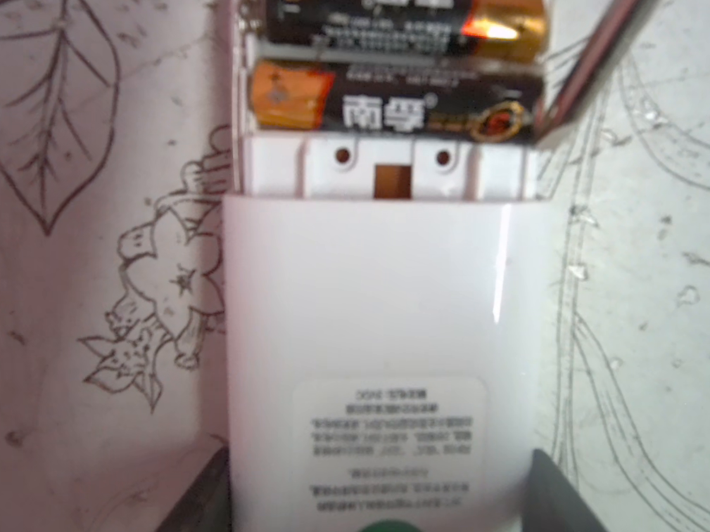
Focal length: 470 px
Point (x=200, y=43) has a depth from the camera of 8.3 cm.
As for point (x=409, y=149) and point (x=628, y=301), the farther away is point (x=628, y=301).
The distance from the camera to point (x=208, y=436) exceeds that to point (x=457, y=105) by 3.2 cm.
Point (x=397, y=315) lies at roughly 7.5 cm from the camera.
